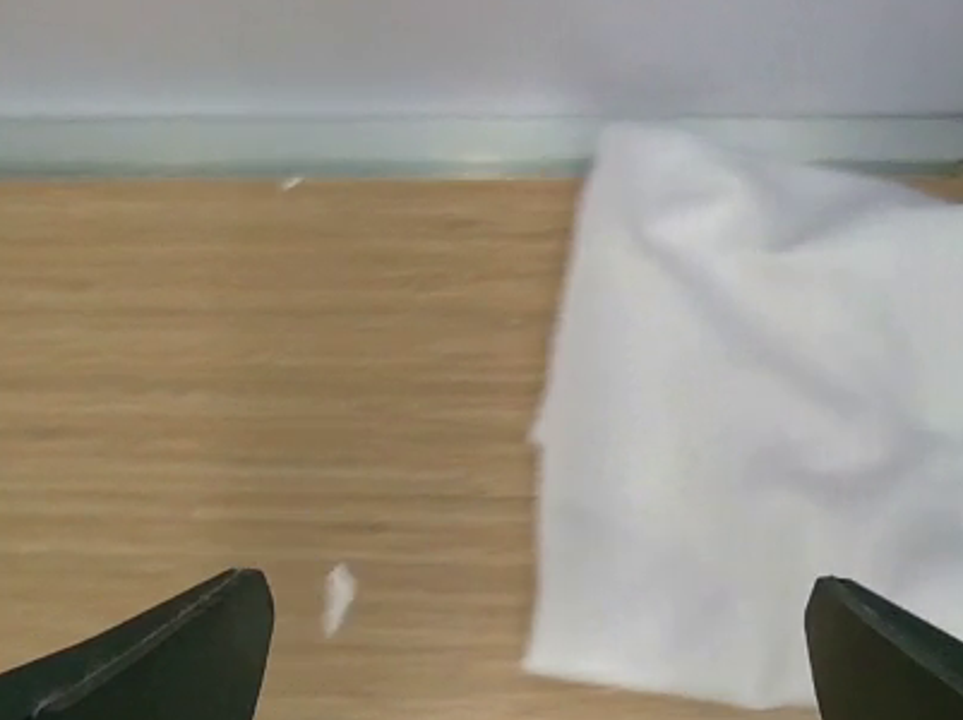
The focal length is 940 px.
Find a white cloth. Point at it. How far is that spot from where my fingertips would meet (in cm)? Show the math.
Where the fingertips would meet: pixel (531, 597), depth: about 14.9 cm
White cloth: pixel (820, 370), depth: about 38.3 cm
Ahead = object depth - fingertip depth = 38.3 - 14.9 = 23.4 cm
Right of the fingertips: about 11.3 cm
Down from the fingertips: about -6.4 cm
Total distance = sqrt(ahead^2 + right^2 + down^2) = sqrt(23.4^2 + 11.3^2 + (-6.4)^2) = 26.8 cm
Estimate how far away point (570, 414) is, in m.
0.39
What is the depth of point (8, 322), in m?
0.42
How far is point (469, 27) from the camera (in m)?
0.37
